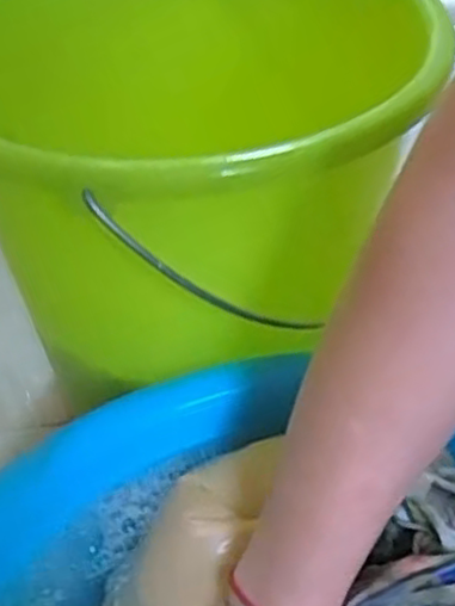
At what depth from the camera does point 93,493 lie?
0.454 meters

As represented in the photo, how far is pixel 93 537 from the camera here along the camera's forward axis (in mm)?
442

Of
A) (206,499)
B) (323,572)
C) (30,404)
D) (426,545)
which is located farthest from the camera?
(30,404)

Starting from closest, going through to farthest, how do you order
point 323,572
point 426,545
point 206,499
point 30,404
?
point 323,572 < point 426,545 < point 206,499 < point 30,404

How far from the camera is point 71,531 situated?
44.3 centimetres

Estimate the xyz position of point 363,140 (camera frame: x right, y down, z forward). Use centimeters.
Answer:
(6.7, -8.1, 42.1)

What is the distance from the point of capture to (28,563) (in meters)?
0.432

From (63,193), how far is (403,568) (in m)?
0.236

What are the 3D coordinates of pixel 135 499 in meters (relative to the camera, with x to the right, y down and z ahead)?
(-0.050, 0.107, 0.453)

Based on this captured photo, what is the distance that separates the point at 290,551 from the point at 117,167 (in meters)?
0.194

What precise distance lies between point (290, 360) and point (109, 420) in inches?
4.29

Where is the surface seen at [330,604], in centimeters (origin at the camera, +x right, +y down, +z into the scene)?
(4.4, 13.0, 36.0)

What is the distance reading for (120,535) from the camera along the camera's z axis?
0.442 metres

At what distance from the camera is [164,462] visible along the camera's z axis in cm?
46.9

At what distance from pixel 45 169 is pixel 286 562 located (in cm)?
21.5

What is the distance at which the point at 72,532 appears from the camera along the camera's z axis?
0.443 metres

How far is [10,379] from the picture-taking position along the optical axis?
70.2 cm

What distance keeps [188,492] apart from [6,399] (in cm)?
30.2

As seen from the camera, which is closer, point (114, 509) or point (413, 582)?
point (413, 582)

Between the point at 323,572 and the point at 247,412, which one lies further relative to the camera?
the point at 247,412

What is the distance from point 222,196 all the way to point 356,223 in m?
0.085

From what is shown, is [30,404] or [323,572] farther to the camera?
[30,404]

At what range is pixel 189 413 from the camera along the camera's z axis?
473 millimetres
